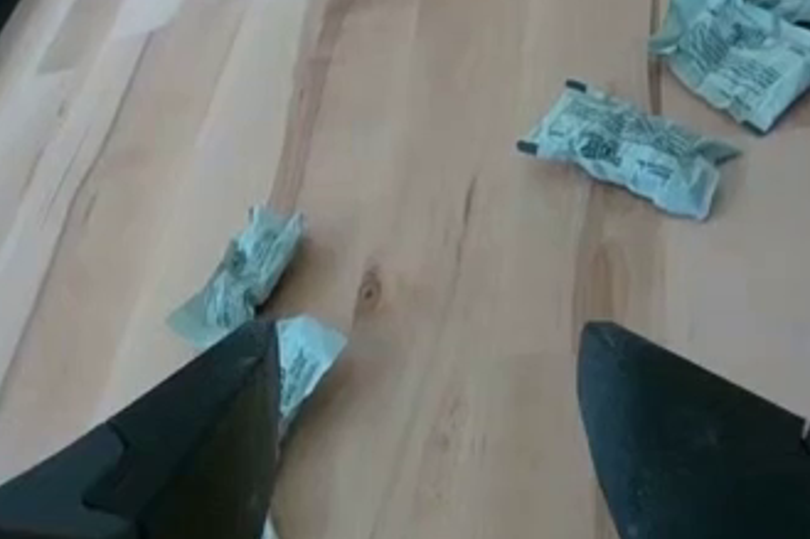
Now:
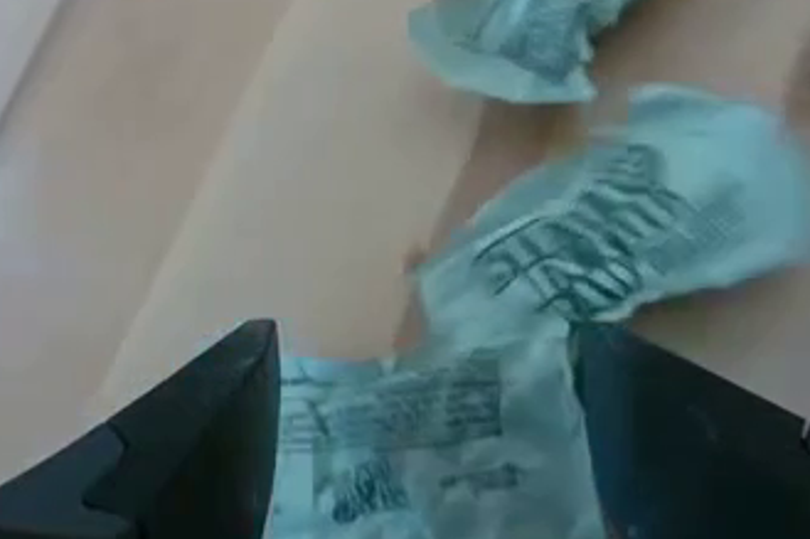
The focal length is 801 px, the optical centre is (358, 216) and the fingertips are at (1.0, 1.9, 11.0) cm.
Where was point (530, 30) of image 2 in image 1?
[226, 309]
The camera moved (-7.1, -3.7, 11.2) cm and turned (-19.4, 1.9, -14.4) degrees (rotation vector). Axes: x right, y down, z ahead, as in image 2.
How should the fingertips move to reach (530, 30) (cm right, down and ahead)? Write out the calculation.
Match in image 1: (226, 309)
Lens distortion: small
With the camera's turn undone = (226, 309) rotated by (19.4, -1.9, 14.4) degrees = (210, -4)
Shift in x = 210 - 530 = -320 px
Pixels from centre = 210 - 358 = -148 px
Depth = (focal length · move right - pixels from centre · move ahead) / shift = (801 · (-7.1) - (-148) · 11.2) / (-320) = (-5687.1 - (-1657.6)) / (-320) = -4029.5 / (-320) = 12.6 cm
Right of the camera = (x - centre x) · depth / focal length = (530 - 358) · 12.6 / 801 = 2.7 cm
Down from the camera = (y - centre y) · depth / focal length = (30 - 216) · 12.6 / 801 = -2.9 cm
From the fingertips = (right, down, depth) - fingertips = (2.7, -2.9, 12.6) - (1.0, 1.9, 11.0) = (1.7, -4.8, 1.6) cm
Would the fingertips close on that exact spot? no
